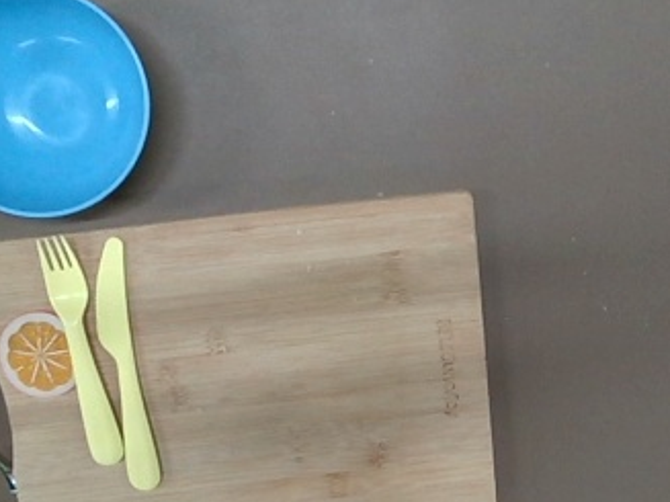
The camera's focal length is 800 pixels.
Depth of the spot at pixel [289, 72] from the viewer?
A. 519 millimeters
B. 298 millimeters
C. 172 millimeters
A
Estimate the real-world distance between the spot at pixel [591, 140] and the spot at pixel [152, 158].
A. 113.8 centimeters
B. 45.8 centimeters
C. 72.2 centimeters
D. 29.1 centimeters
D
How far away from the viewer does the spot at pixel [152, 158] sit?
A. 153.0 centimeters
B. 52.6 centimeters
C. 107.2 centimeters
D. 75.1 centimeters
B
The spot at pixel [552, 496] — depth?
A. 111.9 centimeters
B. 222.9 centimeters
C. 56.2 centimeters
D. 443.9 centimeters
C
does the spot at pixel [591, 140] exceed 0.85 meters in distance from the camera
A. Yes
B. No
B
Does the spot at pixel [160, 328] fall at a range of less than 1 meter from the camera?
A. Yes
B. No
A
